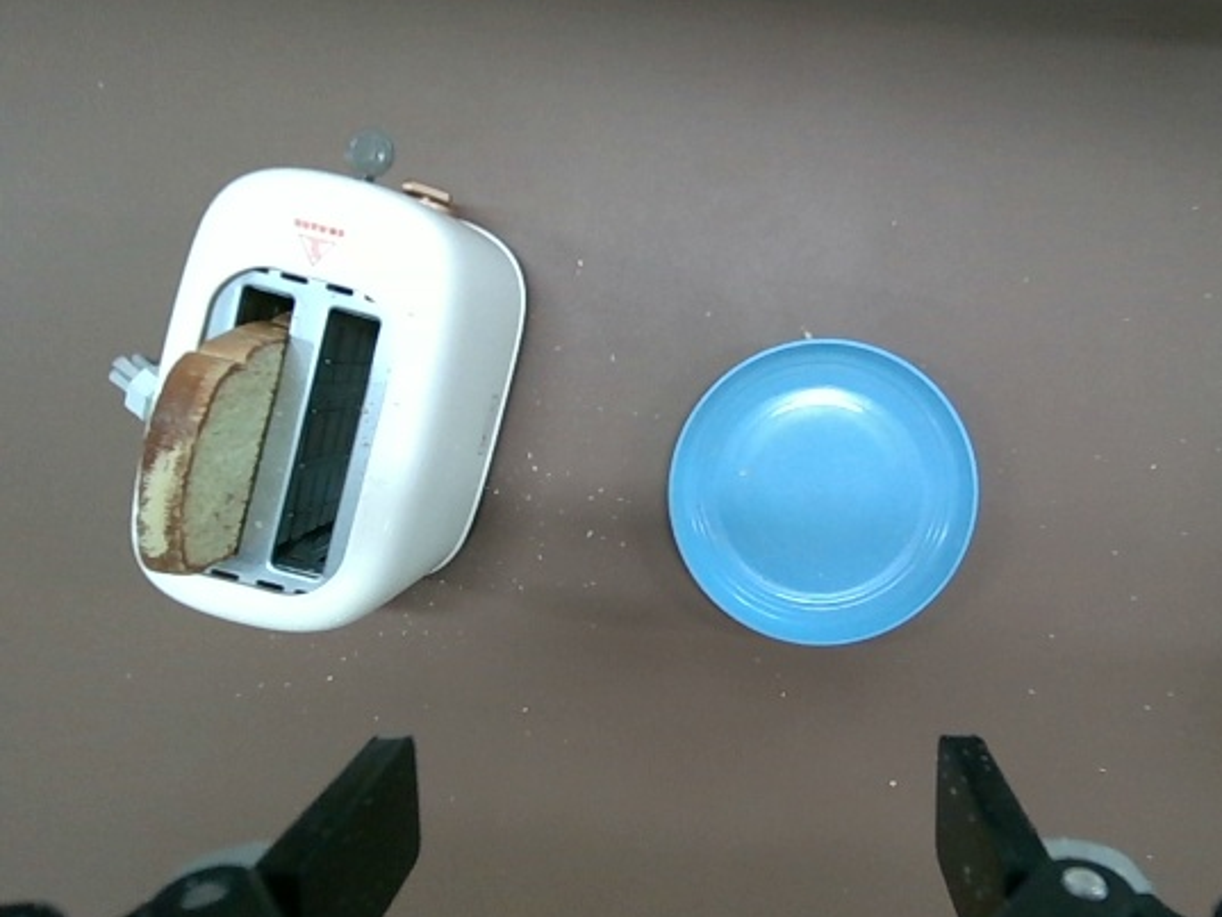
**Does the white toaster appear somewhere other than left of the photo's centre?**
No.

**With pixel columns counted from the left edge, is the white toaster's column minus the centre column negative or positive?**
Negative.

